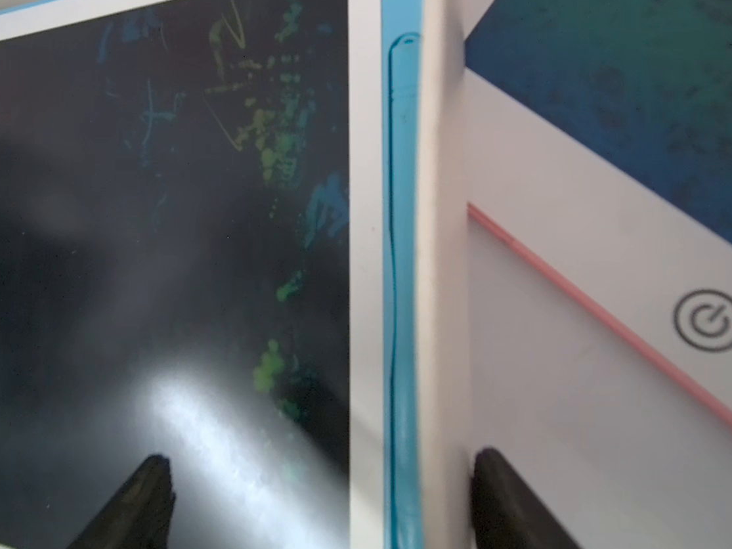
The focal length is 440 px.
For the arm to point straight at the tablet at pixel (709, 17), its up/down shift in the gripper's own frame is 8.5 centimeters up.
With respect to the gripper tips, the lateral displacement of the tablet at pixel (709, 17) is 9.1 centimeters to the right.
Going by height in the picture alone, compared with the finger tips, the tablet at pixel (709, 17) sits higher.
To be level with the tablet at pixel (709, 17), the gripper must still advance 5.0 centimeters.
